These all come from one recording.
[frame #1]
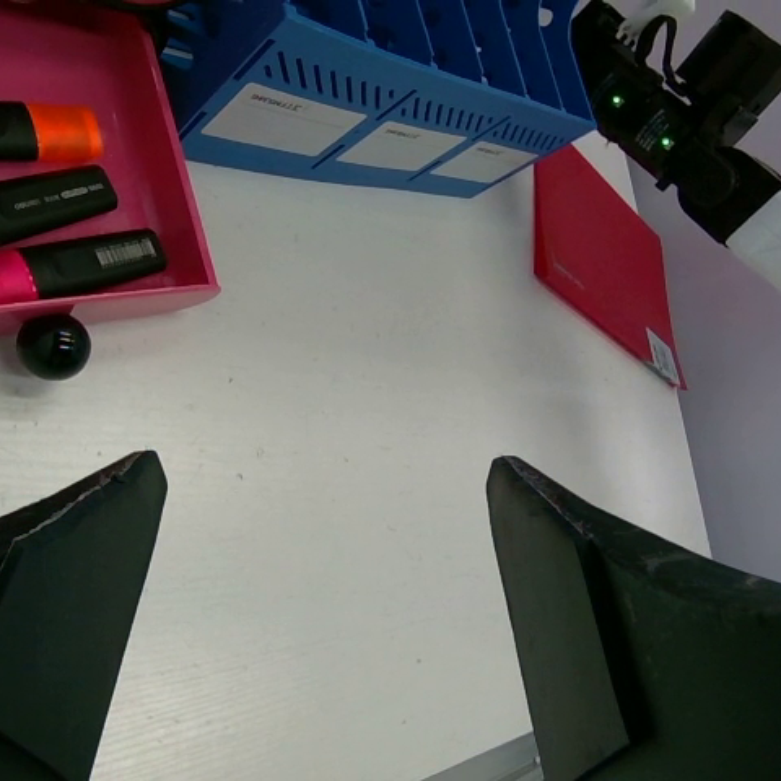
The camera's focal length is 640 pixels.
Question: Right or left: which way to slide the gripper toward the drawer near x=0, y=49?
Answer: left

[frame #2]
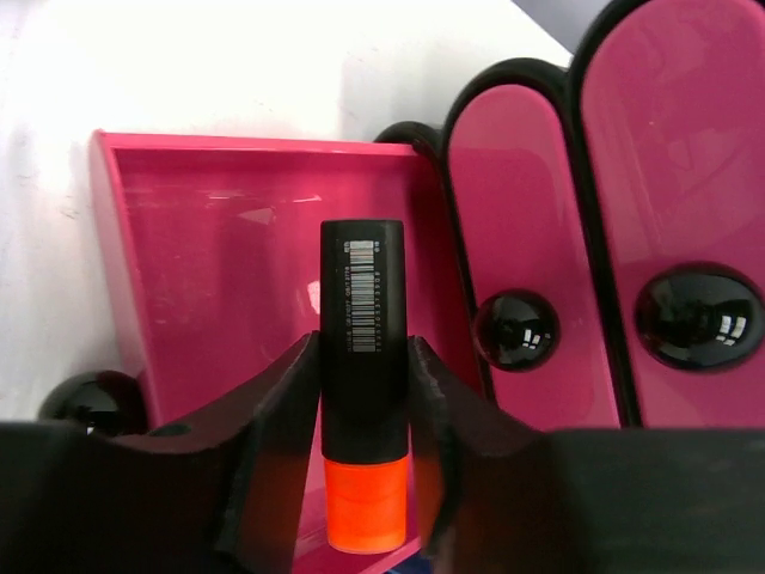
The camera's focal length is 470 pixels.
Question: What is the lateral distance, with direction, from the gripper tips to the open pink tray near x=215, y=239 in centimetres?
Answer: left by 6.1

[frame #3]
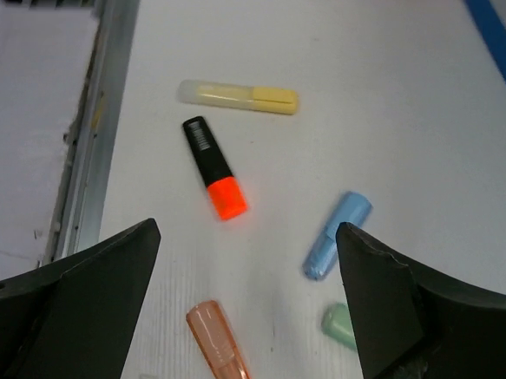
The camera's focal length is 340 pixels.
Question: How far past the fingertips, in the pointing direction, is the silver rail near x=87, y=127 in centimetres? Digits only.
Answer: 18.7

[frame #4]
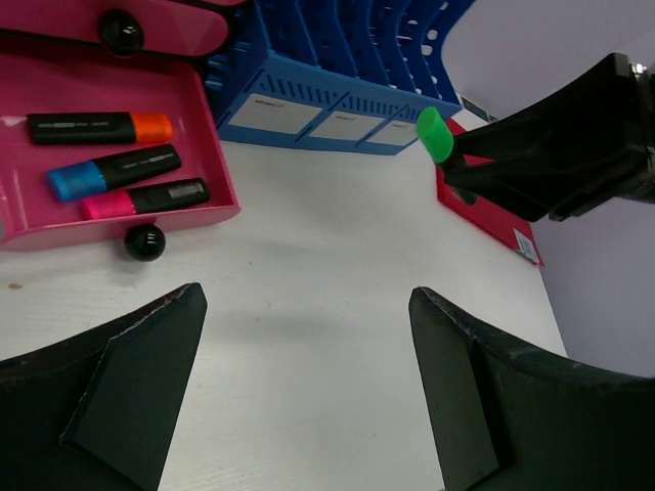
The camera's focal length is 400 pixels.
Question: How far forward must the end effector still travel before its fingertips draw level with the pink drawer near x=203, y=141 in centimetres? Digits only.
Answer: 23.2

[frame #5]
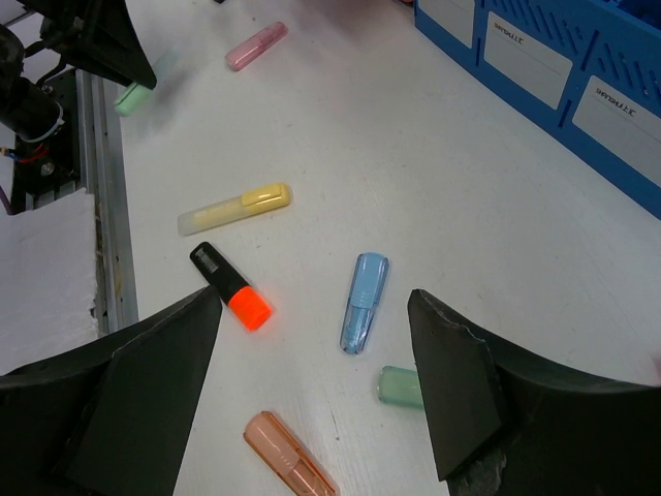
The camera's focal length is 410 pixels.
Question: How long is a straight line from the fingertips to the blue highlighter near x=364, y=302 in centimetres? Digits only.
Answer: 18.4

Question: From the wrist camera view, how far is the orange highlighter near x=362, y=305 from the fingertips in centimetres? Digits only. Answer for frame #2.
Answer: 2.1

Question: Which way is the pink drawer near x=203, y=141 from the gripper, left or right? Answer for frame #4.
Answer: left

